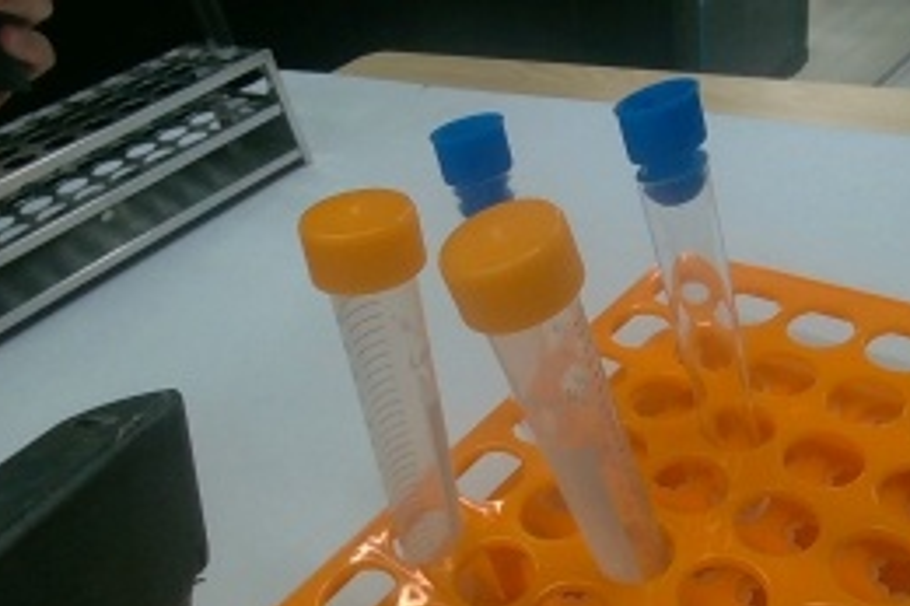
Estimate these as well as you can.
**If the blue-capped tube at (663, 124) were slid straight toward the orange cap at (509, 257), would it move left or right across the image?**
Left

**If the picture loses rows of pixels from its top, does the orange cap at (509, 257) outlast the blue-capped tube at (663, 124)?**
Yes

**With y pointing up, when moving the mouse from the orange cap at (509, 257) to the blue-capped tube at (663, 124), is the vertical offset negative or positive?**
Positive

**A guess about which side of the blue-capped tube at (663, 124) the orange cap at (509, 257) is on turned out correct. Which side was guessed, left or right?**
Left

